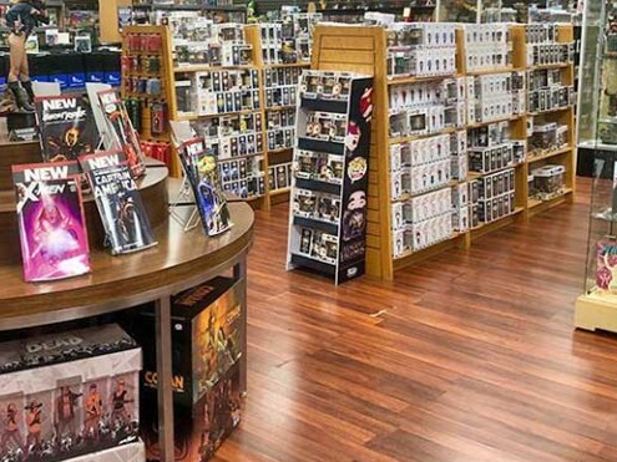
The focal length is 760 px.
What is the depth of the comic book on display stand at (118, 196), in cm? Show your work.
Edge pixels: (99, 151), (133, 252)
Real span ≈ 34.8 cm
Span in the image = √((133 - 99)² + (252 - 151)²) = 107 px
Depth = focal length × real span / span in the image = 760 × 34.8 / 107 = 247.2 cm
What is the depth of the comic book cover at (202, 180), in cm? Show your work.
Edge pixels: (192, 138), (218, 235)
Real span ≈ 36.9 cm
Span in the image = √((218 - 192)² + (235 - 138)²) = 100 px
Depth = focal length × real span / span in the image = 760 × 36.9 / 100 = 280.4 cm
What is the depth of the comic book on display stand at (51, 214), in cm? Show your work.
Edge pixels: (44, 163), (57, 280)
Real span ≈ 35.6 cm
Span in the image = √((57 - 44)² + (280 - 163)²) = 118 px
Depth = focal length × real span / span in the image = 760 × 35.6 / 118 = 229.3 cm
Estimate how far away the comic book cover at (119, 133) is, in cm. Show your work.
Edge pixels: (104, 90), (142, 176)
Real span ≈ 35.8 cm
Span in the image = √((142 - 104)² + (176 - 90)²) = 94 px
Depth = focal length × real span / span in the image = 760 × 35.8 / 94 = 289.4 cm
